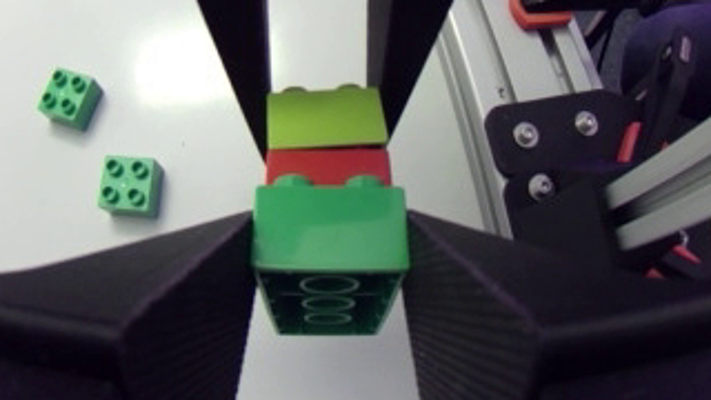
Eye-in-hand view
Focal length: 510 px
Query: What distance is there between the dark green plastic brick located at (x=332, y=256) and the point at (x=403, y=170)? Answer in a sentence.
Result: The vector from the dark green plastic brick located at (x=332, y=256) to the point at (x=403, y=170) has a length of 195 millimeters.
Query: The point at (x=403, y=170) — depth? Answer in a sentence.
Result: The distance from the camera to the point at (x=403, y=170) is 296 millimeters.
Query: Give the depth of the point at (x=445, y=263) relative to the camera. Answer in a sentence.
Result: In camera coordinates, the point at (x=445, y=263) has a depth of 78 millimeters.
Query: Range to the dark green plastic brick located at (x=332, y=256)? Answer in a sentence.
Result: In camera coordinates, the dark green plastic brick located at (x=332, y=256) has a depth of 106 millimeters.
Query: I'd like to know the distance between the point at (x=472, y=170) and the point at (x=692, y=196). Answer in a sentence.
Result: The straight-line distance between the point at (x=472, y=170) and the point at (x=692, y=196) is 158 millimeters.
